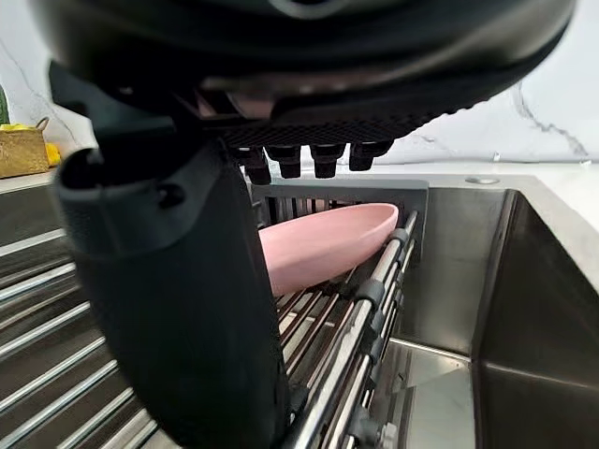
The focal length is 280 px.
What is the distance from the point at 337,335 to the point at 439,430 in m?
0.191

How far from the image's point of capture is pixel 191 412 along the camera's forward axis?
6.3 centimetres

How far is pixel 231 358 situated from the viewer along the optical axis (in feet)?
0.201

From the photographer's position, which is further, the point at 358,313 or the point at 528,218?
the point at 528,218

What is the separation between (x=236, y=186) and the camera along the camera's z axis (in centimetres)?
6.6

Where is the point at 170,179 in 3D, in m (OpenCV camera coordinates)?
(-0.022, -0.009, 0.047)

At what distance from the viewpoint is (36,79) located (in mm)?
714

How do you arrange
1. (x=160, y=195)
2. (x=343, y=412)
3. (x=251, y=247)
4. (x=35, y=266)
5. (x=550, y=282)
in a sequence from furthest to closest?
(x=35, y=266), (x=550, y=282), (x=343, y=412), (x=251, y=247), (x=160, y=195)

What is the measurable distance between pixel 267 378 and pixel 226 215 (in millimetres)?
43

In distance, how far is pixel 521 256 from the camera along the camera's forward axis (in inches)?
8.84

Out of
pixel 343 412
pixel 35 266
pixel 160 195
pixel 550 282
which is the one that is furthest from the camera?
pixel 35 266

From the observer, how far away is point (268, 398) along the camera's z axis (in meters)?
0.074

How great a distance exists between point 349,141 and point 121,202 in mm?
59

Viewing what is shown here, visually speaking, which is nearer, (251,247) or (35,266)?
(251,247)

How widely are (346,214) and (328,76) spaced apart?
233mm

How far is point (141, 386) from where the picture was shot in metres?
0.058

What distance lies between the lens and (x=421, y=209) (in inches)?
11.32

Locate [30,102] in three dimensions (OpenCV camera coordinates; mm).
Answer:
(-746, -348, 753)

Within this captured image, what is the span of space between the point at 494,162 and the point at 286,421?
1.376 feet

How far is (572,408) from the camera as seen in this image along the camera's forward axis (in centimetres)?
13.5

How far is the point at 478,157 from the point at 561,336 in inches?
11.57

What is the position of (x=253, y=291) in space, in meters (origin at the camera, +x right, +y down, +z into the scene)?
(-0.012, 0.014, 0.065)

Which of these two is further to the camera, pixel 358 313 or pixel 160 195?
pixel 358 313
